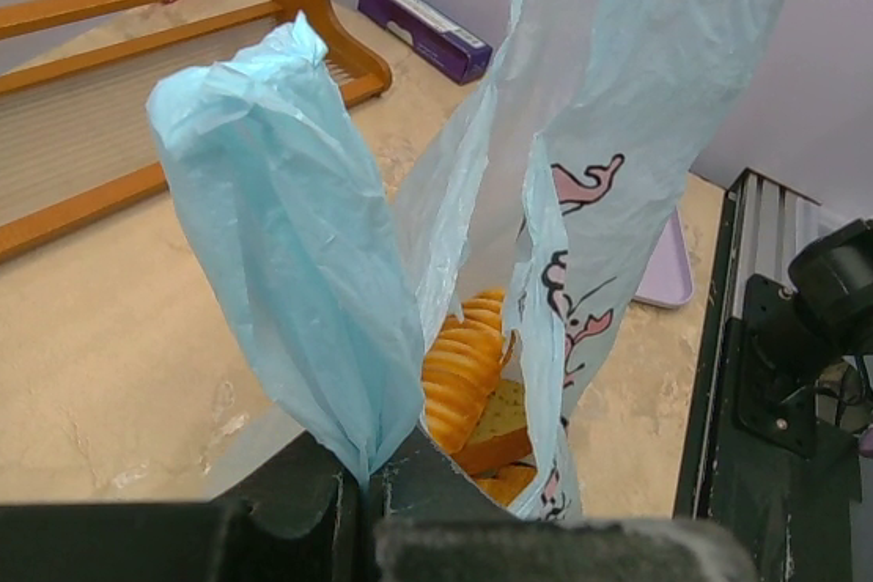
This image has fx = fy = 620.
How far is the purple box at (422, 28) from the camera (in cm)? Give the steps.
Actual span ≈ 5.1 cm
Edge pixels: (412, 44), (436, 9)
Apparent span = √((436 - 412)² + (44 - 9)²) = 42 px
Distance from the camera = focal length × actual span / apparent span = 620 × 5.1 / 42 = 75.3 cm
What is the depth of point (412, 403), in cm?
9.2
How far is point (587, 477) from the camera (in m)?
0.458
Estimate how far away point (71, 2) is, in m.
0.410
